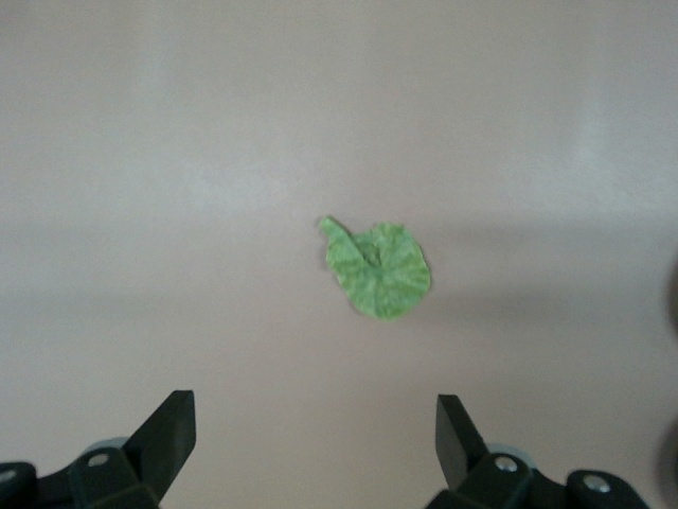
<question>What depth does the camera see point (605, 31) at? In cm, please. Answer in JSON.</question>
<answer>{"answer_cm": 45.0}</answer>
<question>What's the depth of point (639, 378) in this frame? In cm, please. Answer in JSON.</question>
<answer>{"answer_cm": 49.3}</answer>
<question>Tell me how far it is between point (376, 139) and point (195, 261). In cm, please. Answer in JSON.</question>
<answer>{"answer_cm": 26.4}</answer>
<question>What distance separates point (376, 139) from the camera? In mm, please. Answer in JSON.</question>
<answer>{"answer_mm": 477}</answer>
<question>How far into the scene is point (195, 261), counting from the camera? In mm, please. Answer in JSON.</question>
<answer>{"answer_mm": 507}</answer>
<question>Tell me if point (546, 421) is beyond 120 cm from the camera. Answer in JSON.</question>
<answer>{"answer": false}</answer>
